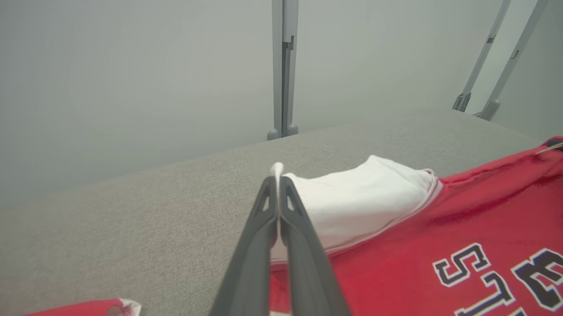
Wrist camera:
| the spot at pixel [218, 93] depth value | 55.4 cm |
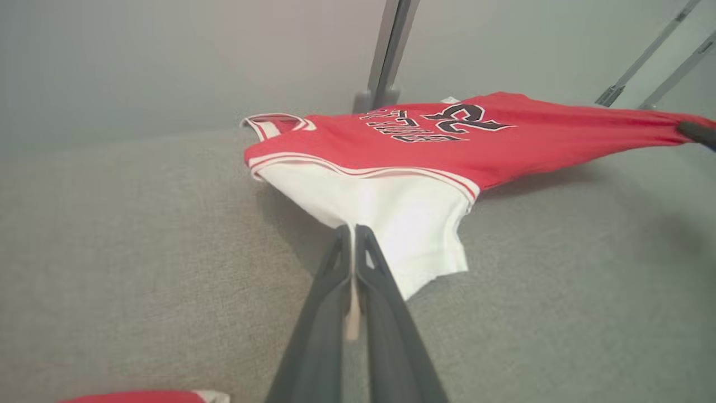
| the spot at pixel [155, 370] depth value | 14.4 cm |
